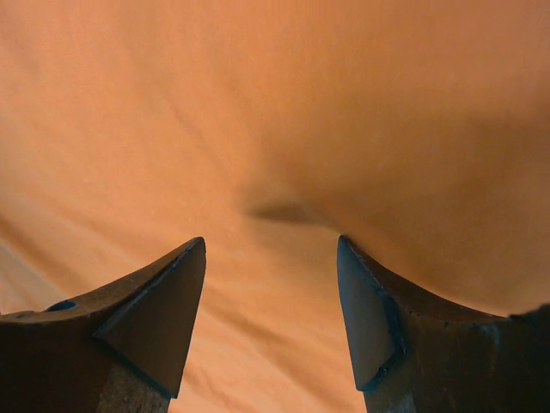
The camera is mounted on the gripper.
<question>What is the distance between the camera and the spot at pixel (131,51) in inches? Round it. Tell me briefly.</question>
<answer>Close to 6 inches.</answer>
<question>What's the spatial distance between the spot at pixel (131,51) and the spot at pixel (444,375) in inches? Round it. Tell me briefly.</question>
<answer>~6 inches</answer>
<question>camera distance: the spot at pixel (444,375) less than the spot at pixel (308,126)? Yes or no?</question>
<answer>Yes</answer>
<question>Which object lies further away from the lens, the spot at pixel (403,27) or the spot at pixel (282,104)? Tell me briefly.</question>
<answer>The spot at pixel (282,104) is more distant.</answer>
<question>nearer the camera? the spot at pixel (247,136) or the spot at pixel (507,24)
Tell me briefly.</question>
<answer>The spot at pixel (507,24) is closer.</answer>
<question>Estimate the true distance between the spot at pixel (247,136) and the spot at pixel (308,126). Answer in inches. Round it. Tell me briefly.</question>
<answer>Somewhere around 1 inch.</answer>
